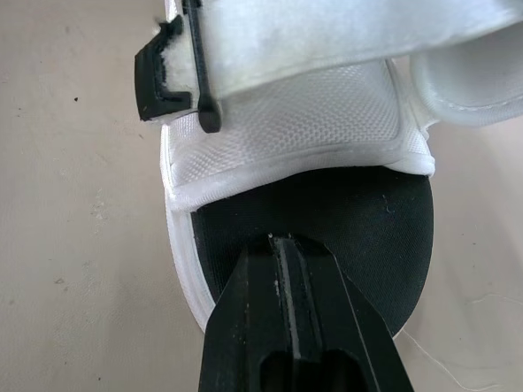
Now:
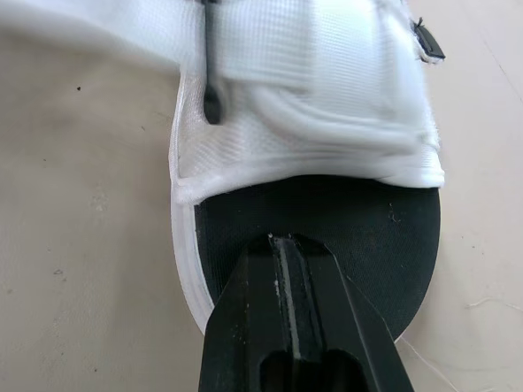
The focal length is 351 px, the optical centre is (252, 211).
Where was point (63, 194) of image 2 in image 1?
[62, 203]
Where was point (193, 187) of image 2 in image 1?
[189, 194]
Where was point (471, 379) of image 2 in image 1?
[474, 374]
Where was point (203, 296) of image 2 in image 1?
[205, 301]
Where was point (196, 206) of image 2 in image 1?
[192, 213]
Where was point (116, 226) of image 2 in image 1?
[116, 233]
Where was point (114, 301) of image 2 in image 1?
[116, 308]
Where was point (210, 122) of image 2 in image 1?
[205, 130]
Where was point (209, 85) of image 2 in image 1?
[202, 94]
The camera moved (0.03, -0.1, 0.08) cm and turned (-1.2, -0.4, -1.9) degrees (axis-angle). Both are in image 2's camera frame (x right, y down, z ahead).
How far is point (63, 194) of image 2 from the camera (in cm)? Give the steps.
Same point in image 1: (62, 203)
Lens distortion: small
Corrected for the turn = (62, 203) rotated by (1.2, 0.4, 1.9) degrees = (65, 189)
Disparity in y = 189 − 194 = -5 px, too small to triangulate
Estimated depth ≈ 9.6 cm
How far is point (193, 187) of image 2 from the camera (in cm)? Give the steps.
Same point in image 1: (189, 194)
Lens distortion: small
Corrected for the turn = (189, 194) rotated by (1.2, 0.4, 1.9) degrees = (192, 185)
Disparity in y = 185 − 187 = -2 px, too small to triangulate
Estimated depth ≈ 9.2 cm
